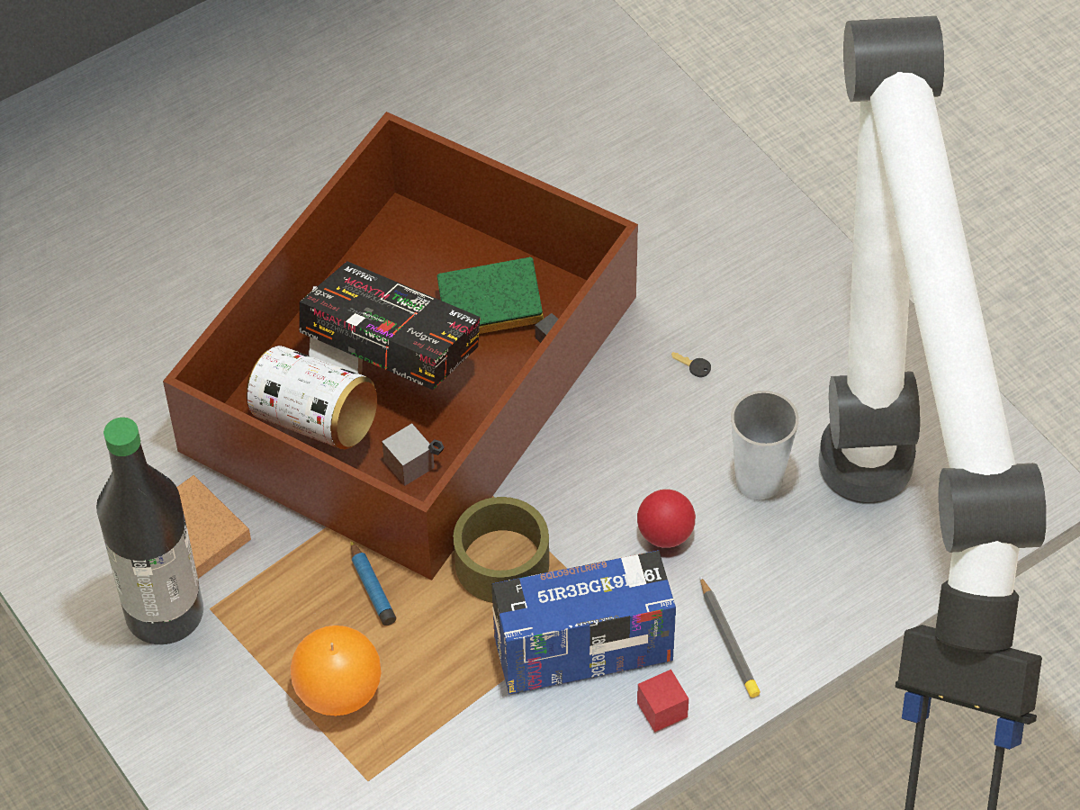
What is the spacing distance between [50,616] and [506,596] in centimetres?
45.2

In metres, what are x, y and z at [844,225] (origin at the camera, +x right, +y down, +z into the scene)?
(0.430, -0.253, 3.831)

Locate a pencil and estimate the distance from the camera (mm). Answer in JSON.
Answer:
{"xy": [730, 640], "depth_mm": 2569}

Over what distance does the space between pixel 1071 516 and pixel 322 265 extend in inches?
31.64

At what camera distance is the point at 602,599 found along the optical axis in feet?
8.18

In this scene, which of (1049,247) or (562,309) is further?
(1049,247)

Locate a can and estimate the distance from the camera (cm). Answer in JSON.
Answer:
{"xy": [311, 397], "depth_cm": 260.3}

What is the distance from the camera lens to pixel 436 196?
2.87 metres

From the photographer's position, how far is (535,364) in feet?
8.62

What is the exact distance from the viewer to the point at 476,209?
2843 millimetres

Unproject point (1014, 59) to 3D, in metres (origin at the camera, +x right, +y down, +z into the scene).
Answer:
(0.701, -0.510, 4.010)

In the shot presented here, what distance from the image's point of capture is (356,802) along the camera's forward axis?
2.49 metres

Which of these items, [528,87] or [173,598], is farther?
[528,87]

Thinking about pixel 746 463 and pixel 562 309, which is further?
pixel 562 309

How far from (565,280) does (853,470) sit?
0.39 metres

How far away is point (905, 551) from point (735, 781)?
0.77 m

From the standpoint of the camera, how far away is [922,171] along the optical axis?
2329mm

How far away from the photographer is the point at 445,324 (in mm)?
2674

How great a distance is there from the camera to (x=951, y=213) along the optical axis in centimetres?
232.6
